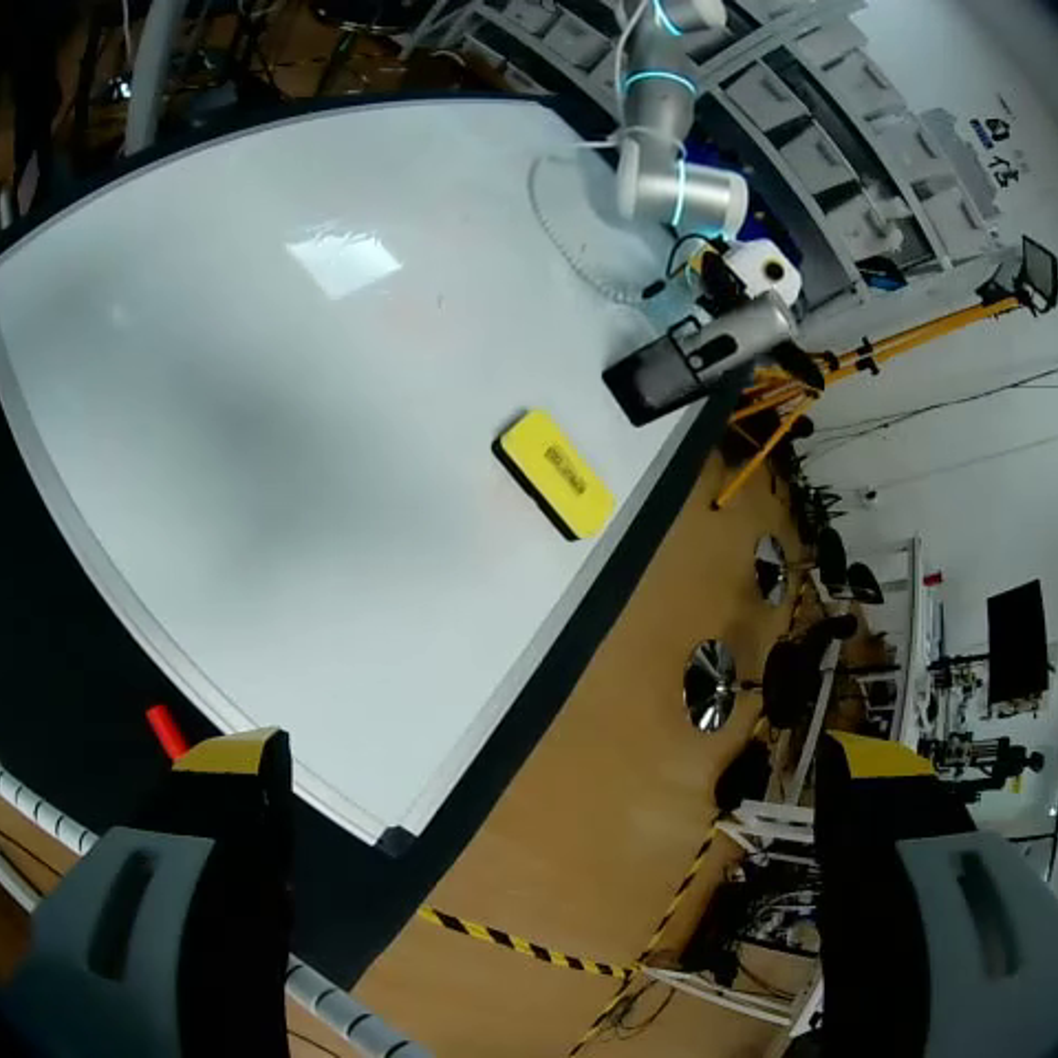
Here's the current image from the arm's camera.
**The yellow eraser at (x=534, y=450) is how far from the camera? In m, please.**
0.361 m

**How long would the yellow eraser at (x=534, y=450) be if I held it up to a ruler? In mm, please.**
111 mm

